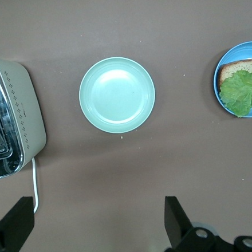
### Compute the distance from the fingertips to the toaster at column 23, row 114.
The gap between the jaw tips and the toaster at column 23, row 114 is about 37 centimetres.

